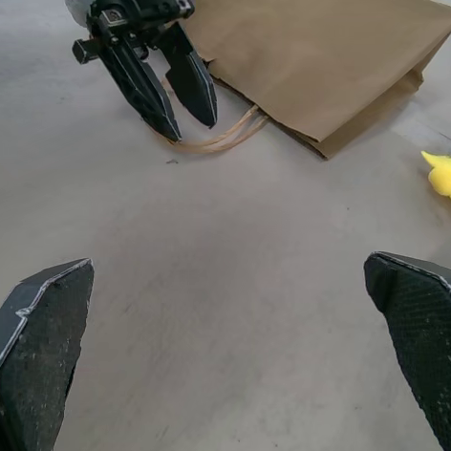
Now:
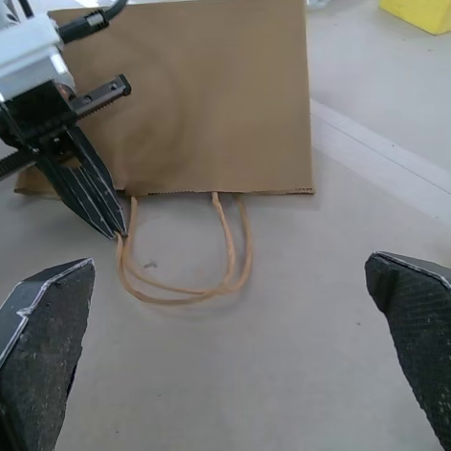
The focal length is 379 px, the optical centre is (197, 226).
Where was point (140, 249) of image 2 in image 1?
[160, 147]
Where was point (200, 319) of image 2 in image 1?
[219, 200]
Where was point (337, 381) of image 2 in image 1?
[333, 244]
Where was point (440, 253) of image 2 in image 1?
[408, 156]
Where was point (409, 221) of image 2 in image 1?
[384, 132]
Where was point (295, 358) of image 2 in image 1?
[299, 228]
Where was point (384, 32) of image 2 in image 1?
out of view
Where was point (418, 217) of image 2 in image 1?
[390, 129]
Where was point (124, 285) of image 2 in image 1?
[150, 174]
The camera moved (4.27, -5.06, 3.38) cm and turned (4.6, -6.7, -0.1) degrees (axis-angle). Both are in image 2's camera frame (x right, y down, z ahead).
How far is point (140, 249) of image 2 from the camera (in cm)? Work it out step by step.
Match in image 1: (160, 147)
Lens distortion: small
Without the rotation = (160, 147) rotated by (-4.6, 6.7, 0.1) degrees = (205, 179)
Shift in y = 179 - 249 = -70 px
Pixels from centre = 179 - 226 = -47 px
Depth = (focal length * move down - pixels from centre * move ahead) / shift = (379 * (-5.06) - (-47) * 3.38) / (-70) = (-1917.74 - (-158.86)) / (-70) = -1758.88 / (-70) = 25.1 cm
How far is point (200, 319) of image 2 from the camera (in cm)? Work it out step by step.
Match in image 1: (219, 200)
Lens distortion: small
Without the rotation = (219, 200) rotated by (-4.6, 6.7, 0.1) degrees = (264, 230)
Shift in y = 230 - 319 = -89 px
Pixels from centre = 230 - 226 = 4 px
Depth = (focal length * move down - pixels from centre * move ahead) / shift = (379 * (-5.06) - 4 * 3.38) / (-89) = (-1917.74 - 13.52) / (-89) = -1931.26 / (-89) = 21.7 cm
